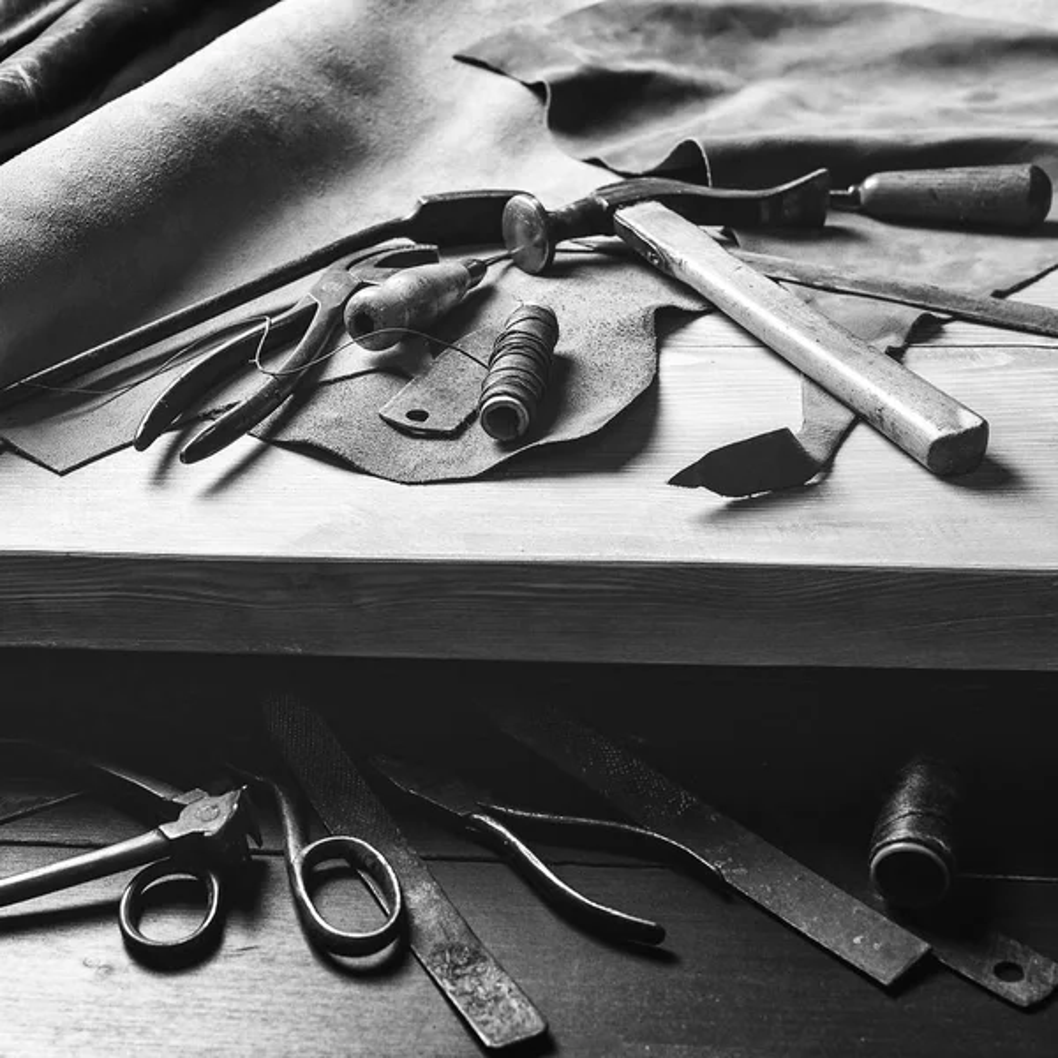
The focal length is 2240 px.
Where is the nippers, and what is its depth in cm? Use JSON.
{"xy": [261, 342], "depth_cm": 106.5}
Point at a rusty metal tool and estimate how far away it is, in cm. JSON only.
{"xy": [769, 323], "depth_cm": 106.8}
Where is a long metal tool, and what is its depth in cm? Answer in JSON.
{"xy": [715, 841], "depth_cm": 92.4}
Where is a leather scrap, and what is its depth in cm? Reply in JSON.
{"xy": [565, 408], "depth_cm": 102.6}
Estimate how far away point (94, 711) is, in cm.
101.2
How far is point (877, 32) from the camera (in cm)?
144.5
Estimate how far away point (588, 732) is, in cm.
97.1
